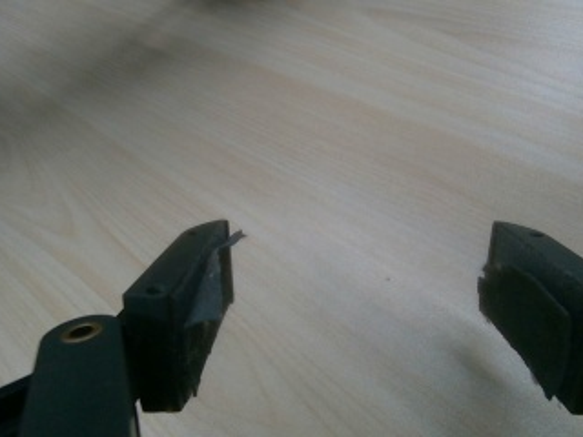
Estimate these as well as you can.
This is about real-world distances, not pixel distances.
So how far is pixel (436,40) from pixel (246,166)?
Answer: 4.7 in
I'd like the distance from the camera to pixel (6,121).
Answer: 10.2 in
the depth at pixel (246,166)?
Answer: 7.4 in
